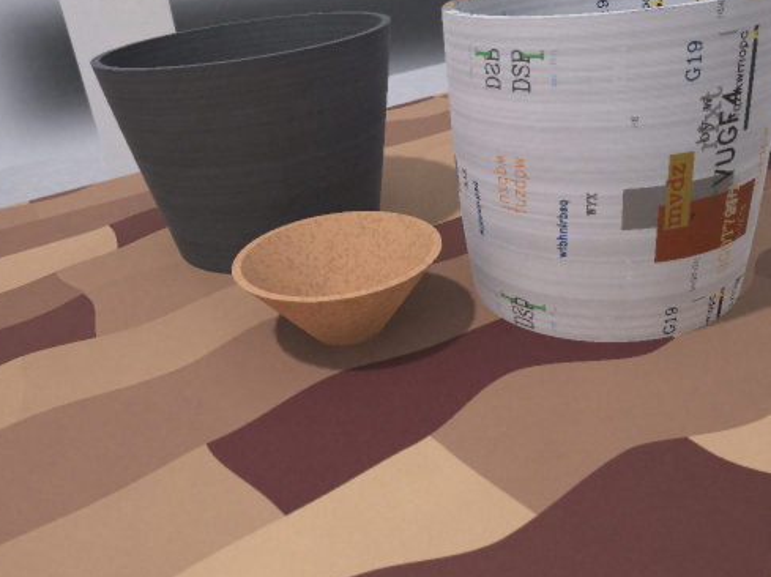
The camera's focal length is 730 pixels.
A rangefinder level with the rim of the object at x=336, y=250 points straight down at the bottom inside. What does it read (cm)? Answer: 3 centimetres
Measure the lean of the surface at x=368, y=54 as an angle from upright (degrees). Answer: 9°
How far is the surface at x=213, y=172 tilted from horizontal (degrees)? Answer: 80°
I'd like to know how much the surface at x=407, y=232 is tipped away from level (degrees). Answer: 52°
